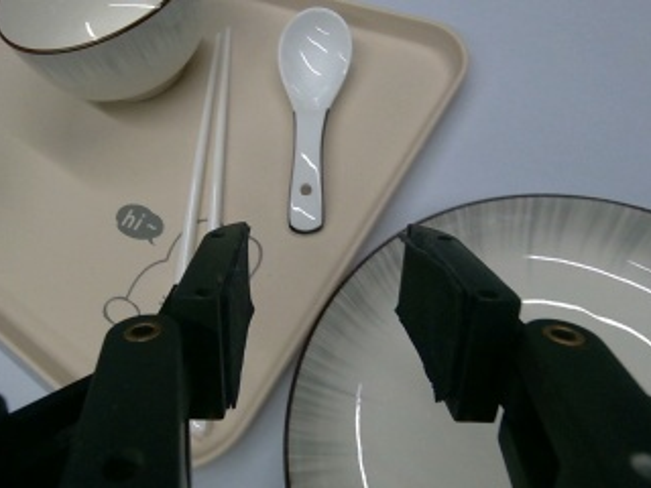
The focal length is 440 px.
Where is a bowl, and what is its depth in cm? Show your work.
Location: (110, 49)
Edges: (15, 50), (194, 50)
Size in pixels = 194 - 15 = 179 px
Physical size ~ 9.0 cm
Depth = focal length * physical size / size in pixels = 440 * 9.0 / 179 = 22.1 cm
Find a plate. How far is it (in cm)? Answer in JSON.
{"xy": [607, 267], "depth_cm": 17.1}
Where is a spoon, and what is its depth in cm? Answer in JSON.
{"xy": [314, 51], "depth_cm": 24.9}
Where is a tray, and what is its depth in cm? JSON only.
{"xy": [33, 175], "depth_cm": 27.0}
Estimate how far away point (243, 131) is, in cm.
25.2
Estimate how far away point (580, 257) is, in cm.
17.4
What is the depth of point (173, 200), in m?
0.24
